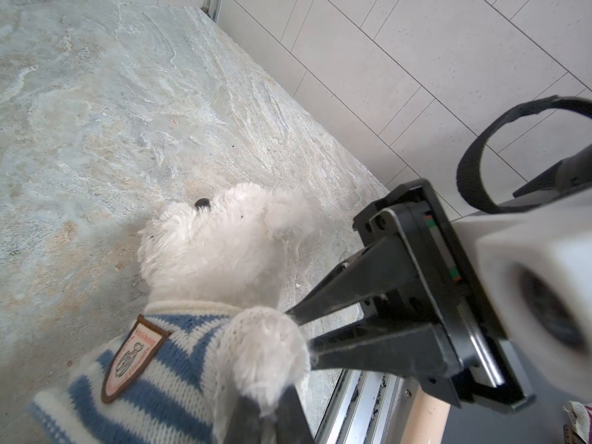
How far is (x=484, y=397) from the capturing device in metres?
0.12

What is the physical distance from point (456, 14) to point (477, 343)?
1.937 ft

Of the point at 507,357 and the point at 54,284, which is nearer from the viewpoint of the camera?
the point at 507,357

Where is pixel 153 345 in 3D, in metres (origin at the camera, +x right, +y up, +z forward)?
(-0.071, -0.057, 0.113)

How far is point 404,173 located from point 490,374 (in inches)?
23.52

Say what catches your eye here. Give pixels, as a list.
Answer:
- teddy bear (225, 250)
- blue-and-white striped shirt (162, 369)

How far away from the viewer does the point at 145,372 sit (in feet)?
0.35

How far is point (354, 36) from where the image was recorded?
1.917 ft

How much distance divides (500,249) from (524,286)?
1.1cm

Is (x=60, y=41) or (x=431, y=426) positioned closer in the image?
(x=431, y=426)

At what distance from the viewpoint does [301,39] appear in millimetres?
633

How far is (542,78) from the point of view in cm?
49.6

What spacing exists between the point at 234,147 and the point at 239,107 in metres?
0.12

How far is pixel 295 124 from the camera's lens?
0.57 m

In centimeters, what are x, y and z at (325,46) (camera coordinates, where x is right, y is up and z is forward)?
(6.3, 38.3, 61.6)

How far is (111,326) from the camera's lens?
0.20 m

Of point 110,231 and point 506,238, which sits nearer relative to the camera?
point 506,238

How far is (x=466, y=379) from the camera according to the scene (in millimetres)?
130
